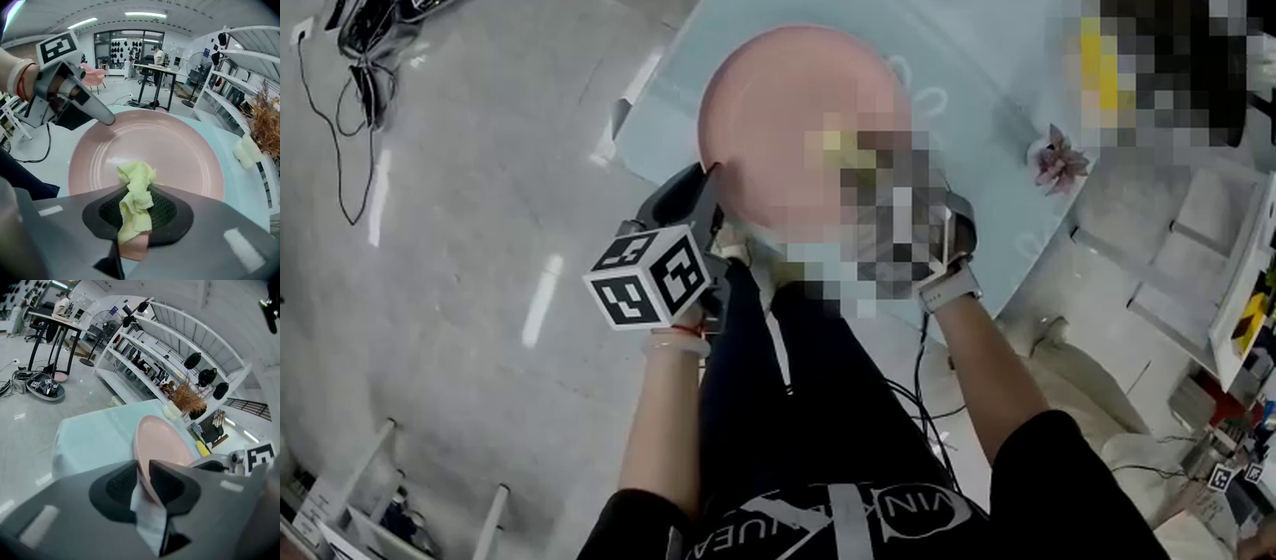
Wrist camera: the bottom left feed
Operator: Under 170 millimetres from the camera, the spot at pixel (69,421)?
A: Yes
B: No
Robot: A
Operator: Please tell me the depth of the spot at pixel (139,394) as seen from the camera.
A: 904 millimetres
B: 3727 millimetres
C: 1835 millimetres
D: 7570 millimetres
Robot: C
Operator: How far is the round pink plate at (164,441) from the spot at pixel (116,382)?
A: 1645 millimetres
B: 747 millimetres
C: 1108 millimetres
Robot: A
